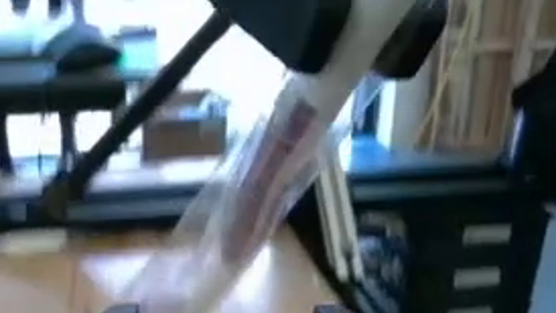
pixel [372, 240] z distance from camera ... 630 mm
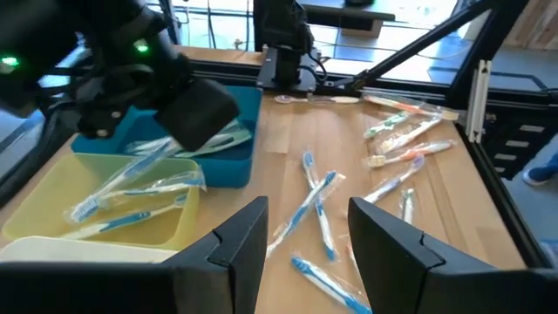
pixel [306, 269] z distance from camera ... 342 mm
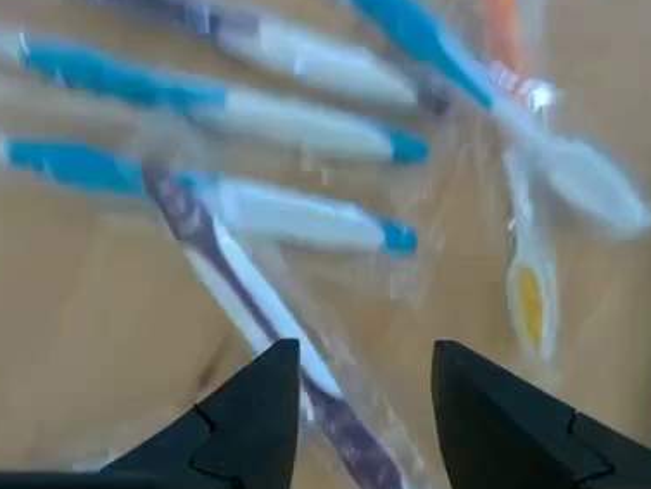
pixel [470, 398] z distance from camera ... 85 mm
